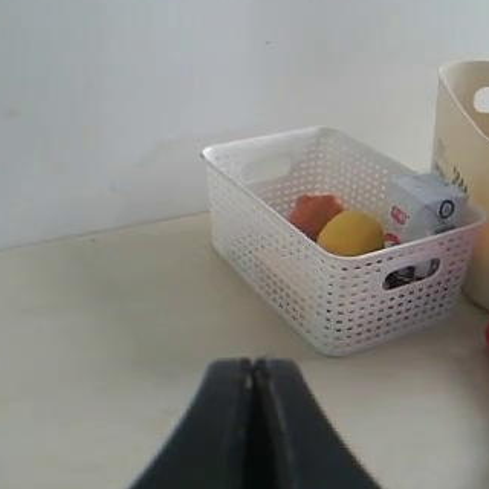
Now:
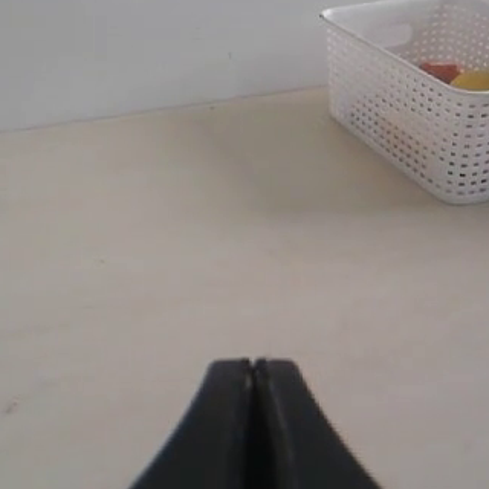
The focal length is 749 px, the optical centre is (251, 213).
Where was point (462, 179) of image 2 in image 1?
[338, 334]
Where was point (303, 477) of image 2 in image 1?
on the gripper
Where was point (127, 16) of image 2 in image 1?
[1, 153]
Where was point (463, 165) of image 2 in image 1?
[339, 321]
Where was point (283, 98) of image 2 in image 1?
[166, 226]
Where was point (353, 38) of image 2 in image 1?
[232, 183]
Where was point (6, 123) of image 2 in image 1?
out of view
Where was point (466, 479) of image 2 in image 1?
out of view
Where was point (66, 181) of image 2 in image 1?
out of view
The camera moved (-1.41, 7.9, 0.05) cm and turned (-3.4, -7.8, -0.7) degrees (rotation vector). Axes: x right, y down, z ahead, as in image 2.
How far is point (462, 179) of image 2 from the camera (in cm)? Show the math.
Same point in image 1: (338, 334)
Lens distortion: small
Corrected for the turn = (338, 334) rotated by (3.4, 7.8, 0.7) degrees = (441, 293)
Disparity in y = 293 - 179 = 114 px
Pixels from centre = 293 - 213 = 80 px
Depth = (focal length × move down - pixels from centre × move ahead) / disparity = (749 × 7.9 - 80 × 0.05) / 114 = (5917.1 - 4) / 114 = 5913.1 / 114 = 51.9 cm
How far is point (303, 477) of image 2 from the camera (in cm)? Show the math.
Same point in image 1: it moves with the camera, so can't triangulate
Estimated depth ≈ 8.2 cm
